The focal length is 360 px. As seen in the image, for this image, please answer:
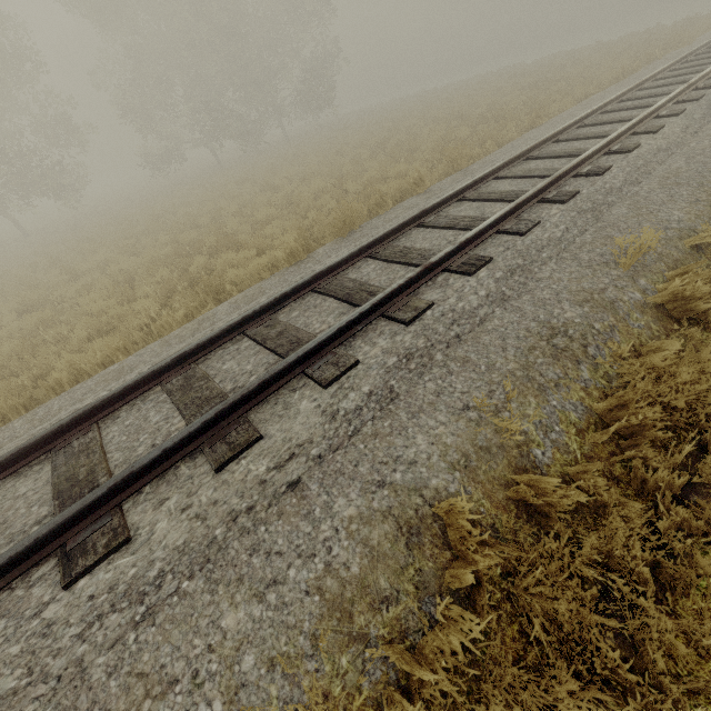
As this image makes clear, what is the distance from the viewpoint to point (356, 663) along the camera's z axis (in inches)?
81.7

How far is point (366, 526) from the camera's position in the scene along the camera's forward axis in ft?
8.29

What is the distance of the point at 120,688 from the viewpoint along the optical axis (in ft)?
6.99

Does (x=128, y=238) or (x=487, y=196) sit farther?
(x=128, y=238)

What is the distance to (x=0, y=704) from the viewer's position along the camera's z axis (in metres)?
2.16

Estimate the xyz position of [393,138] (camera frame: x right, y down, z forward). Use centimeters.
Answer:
(189, -1072, 1755)

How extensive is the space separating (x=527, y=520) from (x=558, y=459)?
589mm

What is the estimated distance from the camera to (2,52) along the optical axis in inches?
799

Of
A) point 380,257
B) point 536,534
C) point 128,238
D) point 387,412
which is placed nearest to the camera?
point 536,534

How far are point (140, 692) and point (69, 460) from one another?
2.47 m

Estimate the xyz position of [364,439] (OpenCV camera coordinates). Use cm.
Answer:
(8, 74, 313)

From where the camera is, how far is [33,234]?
88.8ft

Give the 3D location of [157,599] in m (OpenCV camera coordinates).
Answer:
(-1.38, 1.69, 2.47)

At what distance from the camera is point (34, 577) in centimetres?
272

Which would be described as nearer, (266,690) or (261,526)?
(266,690)

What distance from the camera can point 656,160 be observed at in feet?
20.4

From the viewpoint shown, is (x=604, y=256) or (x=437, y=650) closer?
(x=437, y=650)

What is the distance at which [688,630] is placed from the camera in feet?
6.26

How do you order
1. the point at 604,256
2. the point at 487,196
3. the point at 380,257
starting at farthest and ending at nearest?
the point at 487,196 > the point at 380,257 > the point at 604,256

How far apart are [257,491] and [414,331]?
89.0 inches

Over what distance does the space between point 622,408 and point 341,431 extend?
2331 millimetres

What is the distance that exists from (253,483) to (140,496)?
105 cm
